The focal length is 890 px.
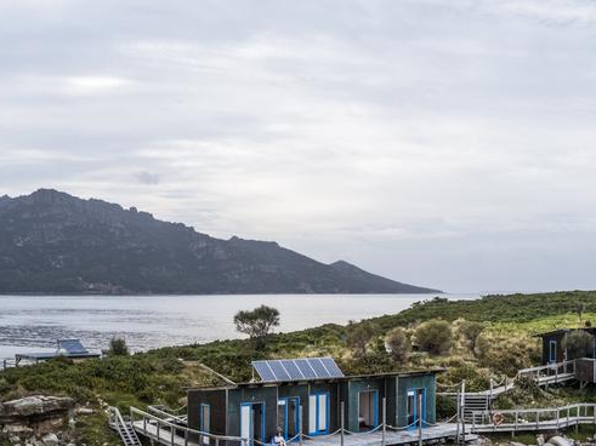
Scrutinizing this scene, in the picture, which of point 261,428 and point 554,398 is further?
point 554,398

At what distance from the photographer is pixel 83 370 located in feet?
203

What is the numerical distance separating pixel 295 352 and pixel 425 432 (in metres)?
27.0

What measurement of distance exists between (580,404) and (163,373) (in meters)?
29.2

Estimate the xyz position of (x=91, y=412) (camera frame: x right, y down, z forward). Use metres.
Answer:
(-12.57, 11.57, 53.40)

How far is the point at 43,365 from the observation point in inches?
2517

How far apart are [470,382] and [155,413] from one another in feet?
76.4

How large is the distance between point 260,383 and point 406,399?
11084 mm

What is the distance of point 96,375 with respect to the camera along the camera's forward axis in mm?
60994

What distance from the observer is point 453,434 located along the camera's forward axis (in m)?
52.2

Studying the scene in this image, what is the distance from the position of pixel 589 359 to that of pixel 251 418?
2962cm

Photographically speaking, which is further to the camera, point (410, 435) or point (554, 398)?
point (554, 398)

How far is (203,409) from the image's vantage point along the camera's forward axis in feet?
154

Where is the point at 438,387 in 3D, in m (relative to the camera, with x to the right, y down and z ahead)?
(9.82, 11.63, 63.12)

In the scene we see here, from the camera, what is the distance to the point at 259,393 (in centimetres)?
4621

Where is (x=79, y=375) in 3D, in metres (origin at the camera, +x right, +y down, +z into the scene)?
(-14.98, 10.45, 60.04)

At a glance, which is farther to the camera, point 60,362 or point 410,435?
point 60,362

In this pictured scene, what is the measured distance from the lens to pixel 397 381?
171ft

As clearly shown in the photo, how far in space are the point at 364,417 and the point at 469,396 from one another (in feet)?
35.7

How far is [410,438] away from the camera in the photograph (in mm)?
49331

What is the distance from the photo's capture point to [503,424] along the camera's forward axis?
5521 centimetres
